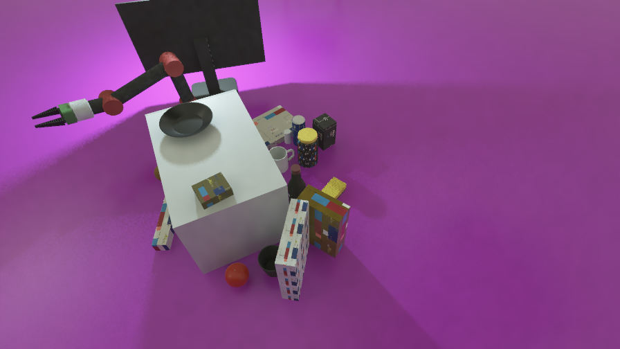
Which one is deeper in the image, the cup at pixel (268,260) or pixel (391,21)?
Pixel (391,21).
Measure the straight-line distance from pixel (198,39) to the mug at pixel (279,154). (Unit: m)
About 0.616 metres.
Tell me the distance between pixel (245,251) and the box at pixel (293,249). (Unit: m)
About 0.297 metres.
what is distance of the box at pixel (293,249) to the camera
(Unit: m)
About 0.807 metres.
